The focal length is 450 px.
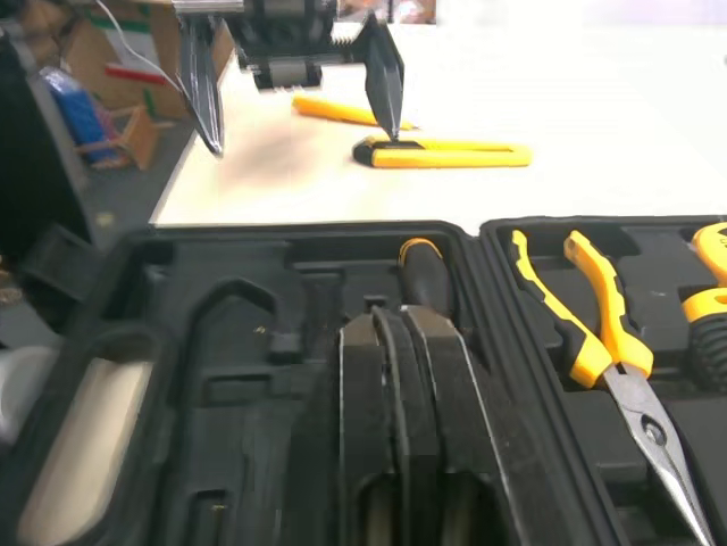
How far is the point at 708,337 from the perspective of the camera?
0.196 meters

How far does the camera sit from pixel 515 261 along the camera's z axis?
229 millimetres

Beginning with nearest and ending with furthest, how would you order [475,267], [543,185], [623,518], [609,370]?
[623,518] < [609,370] < [475,267] < [543,185]

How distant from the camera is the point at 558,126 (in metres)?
0.403

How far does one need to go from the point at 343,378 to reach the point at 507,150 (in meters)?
0.339

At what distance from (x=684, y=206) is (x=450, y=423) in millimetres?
345

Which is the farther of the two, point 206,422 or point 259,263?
point 259,263

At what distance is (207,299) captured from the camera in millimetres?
217

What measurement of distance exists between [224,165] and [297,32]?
139 mm

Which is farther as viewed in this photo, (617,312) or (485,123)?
(485,123)

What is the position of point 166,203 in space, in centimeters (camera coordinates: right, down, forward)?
(-13.4, -4.6, 30.2)

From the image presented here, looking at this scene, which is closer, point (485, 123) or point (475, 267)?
point (475, 267)

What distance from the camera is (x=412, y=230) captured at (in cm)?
24.5

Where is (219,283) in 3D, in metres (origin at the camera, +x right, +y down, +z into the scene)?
(-0.072, 0.006, 0.223)

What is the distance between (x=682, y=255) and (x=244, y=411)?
0.778 feet

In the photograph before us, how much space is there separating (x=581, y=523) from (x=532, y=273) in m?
0.115

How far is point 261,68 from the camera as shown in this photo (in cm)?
23.8

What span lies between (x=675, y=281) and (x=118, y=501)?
0.262m

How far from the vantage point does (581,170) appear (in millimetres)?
349

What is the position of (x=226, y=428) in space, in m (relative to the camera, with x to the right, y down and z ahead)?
(-0.054, 0.062, 0.175)

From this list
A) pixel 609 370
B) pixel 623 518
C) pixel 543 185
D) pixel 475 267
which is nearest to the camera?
pixel 623 518

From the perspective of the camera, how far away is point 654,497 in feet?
0.494

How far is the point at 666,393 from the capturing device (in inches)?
7.29
